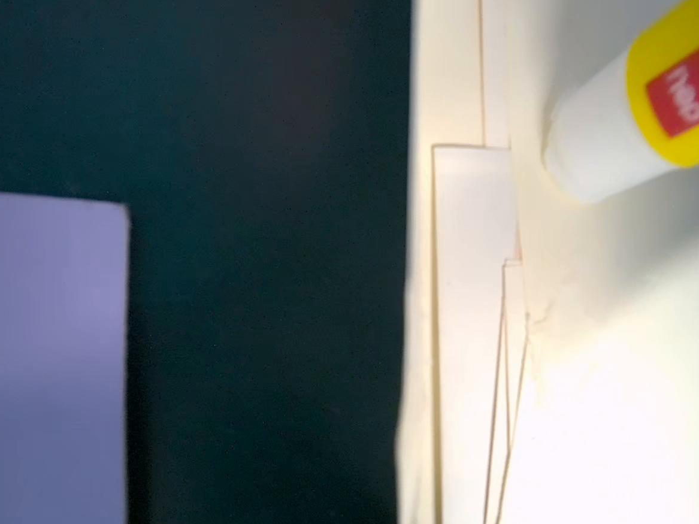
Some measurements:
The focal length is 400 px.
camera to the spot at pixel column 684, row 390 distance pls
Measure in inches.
4.0 inches, roughly.
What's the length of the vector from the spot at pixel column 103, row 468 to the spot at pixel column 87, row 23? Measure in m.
Straight line: 0.075 metres.
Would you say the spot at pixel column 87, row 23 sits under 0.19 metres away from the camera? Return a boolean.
true
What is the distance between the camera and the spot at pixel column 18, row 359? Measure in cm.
Its depth is about 7.8 centimetres.
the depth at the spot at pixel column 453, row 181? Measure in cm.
The camera is 8.9 centimetres from the spot at pixel column 453, row 181.
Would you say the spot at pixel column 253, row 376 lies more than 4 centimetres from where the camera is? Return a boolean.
true
